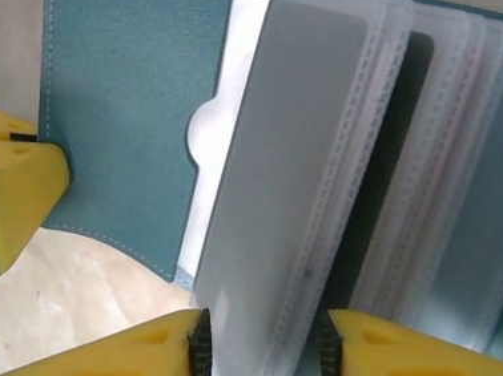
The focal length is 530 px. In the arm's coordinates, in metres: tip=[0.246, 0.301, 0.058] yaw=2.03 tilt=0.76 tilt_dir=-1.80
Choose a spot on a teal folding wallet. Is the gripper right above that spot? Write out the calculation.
Teal folding wallet: at (137, 4)
Spot straight below the gripper: (297, 319)
Offset right in the picture ≈ -0.064 m
Offset up in the picture ≈ 0.075 m
Picture right, in the arm's axes = (cos(yaw), sin(yaw)) = (cos(2.03), sin(2.03)) = (-0.443, 0.896)
Picture up, in the arm's axes = (-sin(yaw), cos(yaw)) = (-0.896, -0.443)
Move = offset right × picture right + offset up × picture up = -0.064 × (-0.443, 0.896) + 0.075 × (-0.896, -0.443) = (-0.039, -0.091) m
New position = tip + move = (0.246, 0.301) + (-0.039, -0.091) = (0.207, 0.210) m
Length of the move = √((-0.039)² + (-0.091)²) = 0.099 m
Lined up (within 0.02 m)? 0.099 ≥ 0.02, so no
